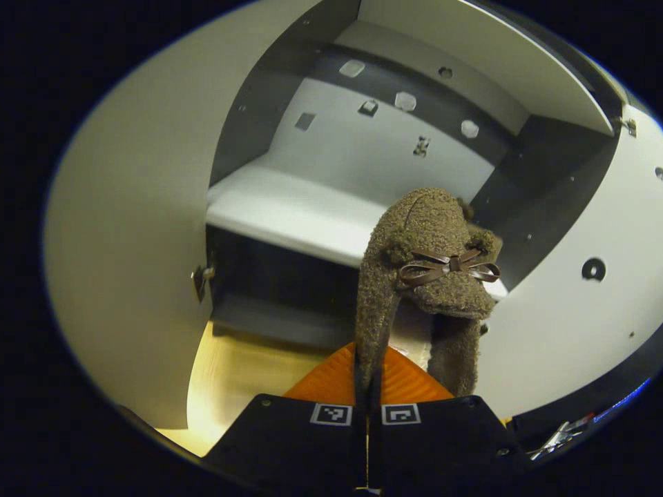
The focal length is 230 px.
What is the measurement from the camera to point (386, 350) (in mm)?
114

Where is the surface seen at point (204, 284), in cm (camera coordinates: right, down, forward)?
(-16.6, 5.0, 24.9)

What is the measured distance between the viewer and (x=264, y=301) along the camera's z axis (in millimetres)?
347

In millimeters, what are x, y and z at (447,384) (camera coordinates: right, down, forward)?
(75, 109, 110)

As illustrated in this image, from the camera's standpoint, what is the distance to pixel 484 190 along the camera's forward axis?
16.42 inches

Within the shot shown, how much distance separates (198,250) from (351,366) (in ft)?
0.649

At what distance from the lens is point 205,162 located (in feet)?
0.495

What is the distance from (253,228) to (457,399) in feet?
0.730

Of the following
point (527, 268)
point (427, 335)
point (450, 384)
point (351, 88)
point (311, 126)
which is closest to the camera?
point (450, 384)

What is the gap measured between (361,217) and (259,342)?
33.5 centimetres

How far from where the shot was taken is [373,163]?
427mm

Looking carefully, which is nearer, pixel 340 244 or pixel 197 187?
pixel 197 187

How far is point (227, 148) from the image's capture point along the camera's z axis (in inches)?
8.67

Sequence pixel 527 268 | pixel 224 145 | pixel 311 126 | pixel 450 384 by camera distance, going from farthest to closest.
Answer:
pixel 311 126, pixel 527 268, pixel 224 145, pixel 450 384

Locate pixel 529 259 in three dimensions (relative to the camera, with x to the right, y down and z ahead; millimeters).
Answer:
(334, 19, 264)

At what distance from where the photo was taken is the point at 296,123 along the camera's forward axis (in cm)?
37.1

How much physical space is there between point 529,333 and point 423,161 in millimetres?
434

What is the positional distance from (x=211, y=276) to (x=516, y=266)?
0.488 m

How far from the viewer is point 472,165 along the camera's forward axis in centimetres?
39.6

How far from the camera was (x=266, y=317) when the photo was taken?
332 mm

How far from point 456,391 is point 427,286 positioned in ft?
0.297

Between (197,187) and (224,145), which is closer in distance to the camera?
(197,187)

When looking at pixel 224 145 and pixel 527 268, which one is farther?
pixel 527 268
